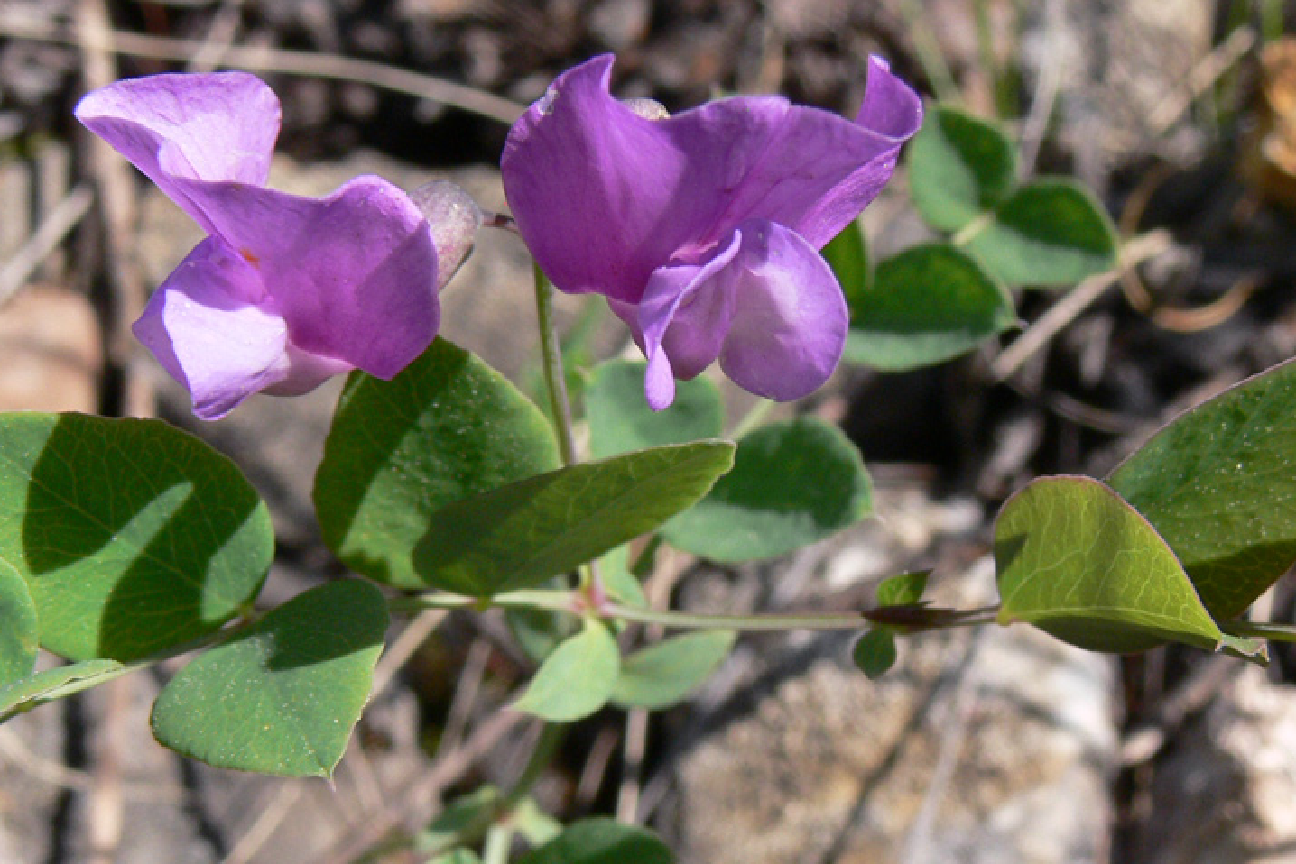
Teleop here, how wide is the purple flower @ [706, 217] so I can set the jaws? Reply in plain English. The purple flower @ [706, 217] is roughly 2.4 cm across.
